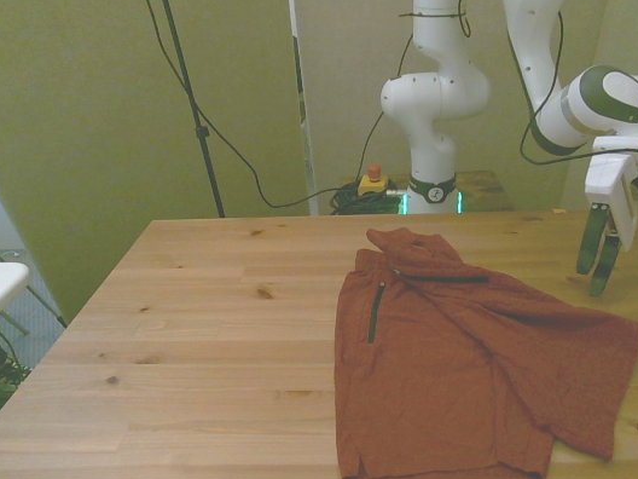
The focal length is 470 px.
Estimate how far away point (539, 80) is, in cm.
80.7
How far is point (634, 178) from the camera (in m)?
0.693
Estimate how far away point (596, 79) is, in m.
0.685
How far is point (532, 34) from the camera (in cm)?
78.3
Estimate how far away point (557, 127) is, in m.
0.761
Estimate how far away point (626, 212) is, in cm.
69.9
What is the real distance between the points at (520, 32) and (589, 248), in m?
0.388
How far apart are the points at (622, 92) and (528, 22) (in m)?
0.197
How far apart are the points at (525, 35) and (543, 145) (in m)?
0.185
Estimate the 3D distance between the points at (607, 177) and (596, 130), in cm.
13.2
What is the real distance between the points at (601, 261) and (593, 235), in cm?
9.6
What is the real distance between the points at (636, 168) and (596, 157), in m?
0.062
